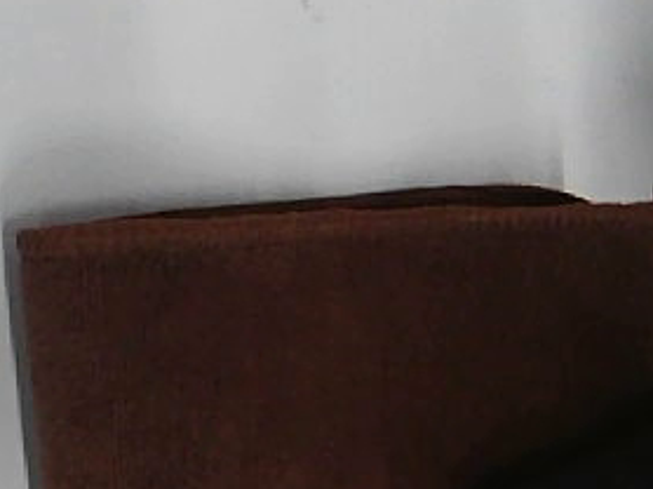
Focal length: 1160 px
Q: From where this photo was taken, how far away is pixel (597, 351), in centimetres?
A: 28.6 cm
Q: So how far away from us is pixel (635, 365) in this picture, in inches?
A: 11.4 in
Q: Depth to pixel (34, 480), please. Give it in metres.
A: 0.223 m
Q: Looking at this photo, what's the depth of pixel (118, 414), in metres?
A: 0.218 m
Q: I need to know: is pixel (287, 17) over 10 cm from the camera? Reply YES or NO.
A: YES
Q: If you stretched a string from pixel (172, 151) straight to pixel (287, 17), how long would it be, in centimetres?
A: 4.3 cm
